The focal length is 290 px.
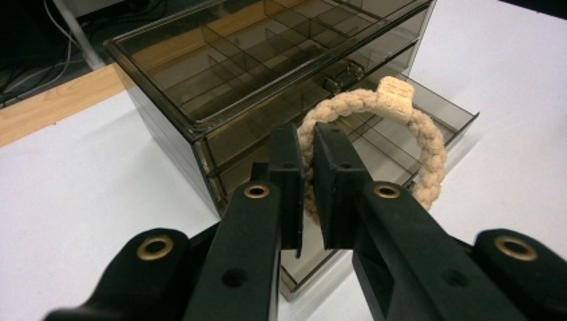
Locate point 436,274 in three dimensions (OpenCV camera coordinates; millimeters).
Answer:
(26, 20, 50)

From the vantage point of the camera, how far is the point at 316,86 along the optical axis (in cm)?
19.7

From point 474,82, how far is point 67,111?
48.3 cm

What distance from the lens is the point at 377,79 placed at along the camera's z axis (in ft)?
0.846

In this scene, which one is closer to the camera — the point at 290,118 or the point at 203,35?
the point at 290,118

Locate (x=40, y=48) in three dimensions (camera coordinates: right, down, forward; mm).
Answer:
(-1235, -569, 1465)

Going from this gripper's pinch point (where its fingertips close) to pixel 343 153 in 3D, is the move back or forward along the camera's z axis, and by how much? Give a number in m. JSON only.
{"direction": "back", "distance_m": 0.021}

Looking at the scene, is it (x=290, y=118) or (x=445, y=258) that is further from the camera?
(x=290, y=118)

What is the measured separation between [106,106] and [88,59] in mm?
1522

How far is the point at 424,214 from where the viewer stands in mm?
66

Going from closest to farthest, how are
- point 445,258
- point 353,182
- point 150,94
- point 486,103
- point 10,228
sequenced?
point 445,258, point 353,182, point 150,94, point 10,228, point 486,103

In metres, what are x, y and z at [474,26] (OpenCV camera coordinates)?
(0.267, -0.189, 0.404)

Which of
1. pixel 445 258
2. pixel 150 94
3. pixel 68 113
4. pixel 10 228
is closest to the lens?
pixel 445 258

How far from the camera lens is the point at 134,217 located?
24.0 centimetres

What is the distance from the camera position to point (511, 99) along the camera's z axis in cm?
31.3

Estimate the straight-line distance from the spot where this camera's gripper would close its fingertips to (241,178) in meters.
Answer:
0.103

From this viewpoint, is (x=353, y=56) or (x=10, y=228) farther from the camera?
(x=10, y=228)

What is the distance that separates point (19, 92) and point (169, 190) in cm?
177.0

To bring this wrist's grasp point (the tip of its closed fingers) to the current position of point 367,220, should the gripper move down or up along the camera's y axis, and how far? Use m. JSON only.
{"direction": "down", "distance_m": 0.019}

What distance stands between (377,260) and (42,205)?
292 mm

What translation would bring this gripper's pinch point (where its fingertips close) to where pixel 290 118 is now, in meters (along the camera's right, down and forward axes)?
(0.000, -0.024, 0.092)

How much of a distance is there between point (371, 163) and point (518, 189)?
4.91 inches

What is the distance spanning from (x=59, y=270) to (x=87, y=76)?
281 millimetres

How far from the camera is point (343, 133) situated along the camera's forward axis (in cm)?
10.1

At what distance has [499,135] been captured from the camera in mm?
283

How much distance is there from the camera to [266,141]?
0.647ft

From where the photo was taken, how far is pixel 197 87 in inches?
10.68
